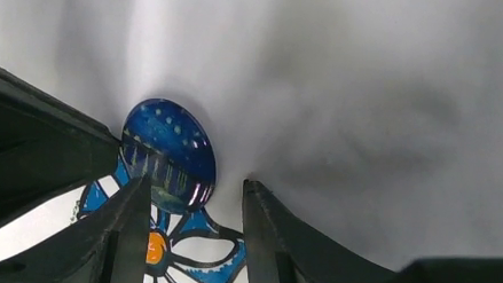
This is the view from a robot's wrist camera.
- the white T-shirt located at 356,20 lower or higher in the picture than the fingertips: higher
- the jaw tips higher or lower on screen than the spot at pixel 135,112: lower
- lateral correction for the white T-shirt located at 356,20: right
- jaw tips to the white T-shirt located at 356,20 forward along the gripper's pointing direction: 1.4 centimeters
